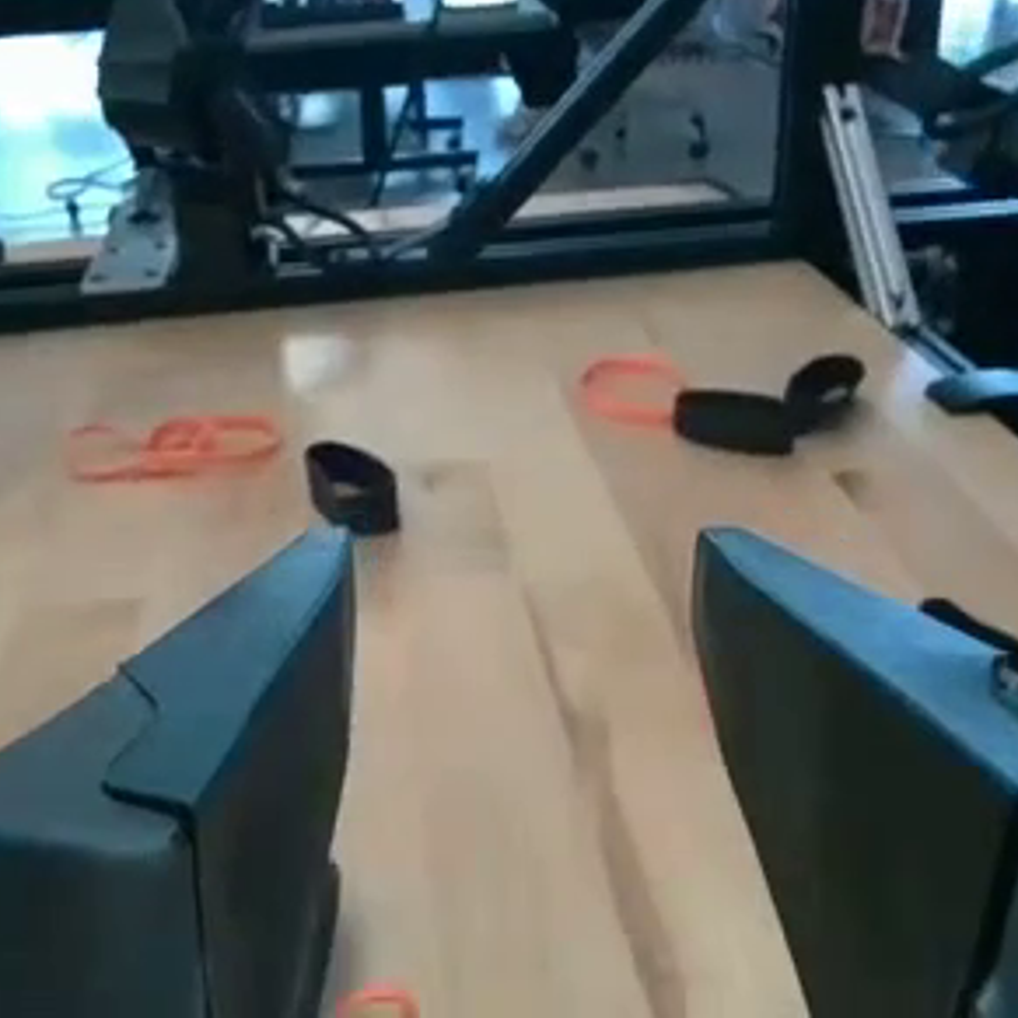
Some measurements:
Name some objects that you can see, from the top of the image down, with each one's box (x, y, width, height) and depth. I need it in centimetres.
- orange rubber band: [577, 353, 109, 74]; 56.9 cm
- black velcro strap: [784, 353, 84, 81]; 51.4 cm
- black velcro strap: [672, 388, 126, 67]; 49.8 cm
- orange rubber band: [66, 416, 217, 67]; 53.3 cm
- black velcro strap: [304, 441, 98, 94]; 47.7 cm

